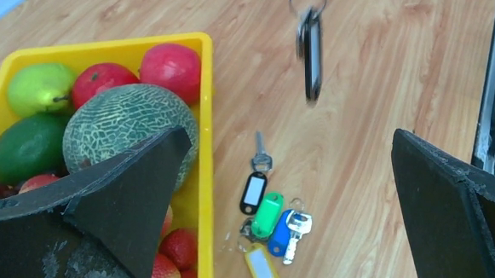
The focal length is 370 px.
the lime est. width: 3 inches
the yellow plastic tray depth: 15 inches
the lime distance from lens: 15 inches
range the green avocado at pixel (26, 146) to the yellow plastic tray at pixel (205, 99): 7 inches
